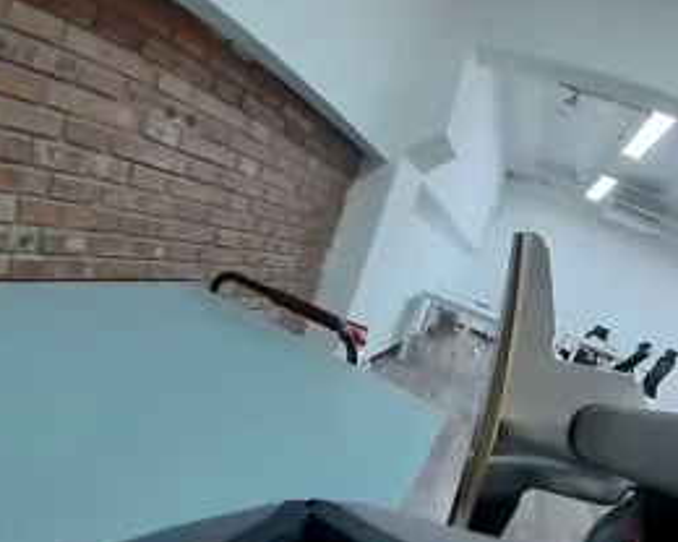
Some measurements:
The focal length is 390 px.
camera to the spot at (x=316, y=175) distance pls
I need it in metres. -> Roughly 1.544 metres from the viewpoint.
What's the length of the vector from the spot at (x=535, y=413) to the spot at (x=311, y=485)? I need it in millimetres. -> That's roughly 351 millimetres.
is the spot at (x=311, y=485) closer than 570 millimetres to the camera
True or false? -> True
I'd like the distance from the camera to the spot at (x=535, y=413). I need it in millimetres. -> About 145 millimetres.
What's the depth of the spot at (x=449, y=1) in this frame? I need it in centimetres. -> Maybe 175.2 centimetres.
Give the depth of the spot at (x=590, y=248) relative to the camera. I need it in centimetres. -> 559.5 centimetres or so.
